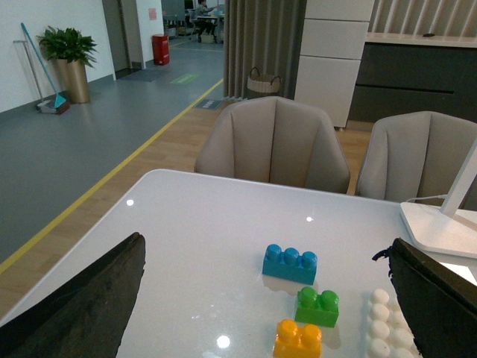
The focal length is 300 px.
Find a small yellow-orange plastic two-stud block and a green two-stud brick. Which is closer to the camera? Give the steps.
Small yellow-orange plastic two-stud block: at (298, 339), depth ~ 39.2 cm
Green two-stud brick: at (318, 306), depth ~ 44.7 cm
Comparison: 39.2 < 44.7
Answer: small yellow-orange plastic two-stud block
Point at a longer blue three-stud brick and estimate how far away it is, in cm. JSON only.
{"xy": [290, 262], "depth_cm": 51.6}
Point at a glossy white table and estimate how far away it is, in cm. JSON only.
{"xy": [187, 247], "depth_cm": 61.6}
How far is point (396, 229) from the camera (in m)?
0.698
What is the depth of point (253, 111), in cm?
87.6
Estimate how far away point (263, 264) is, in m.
0.534
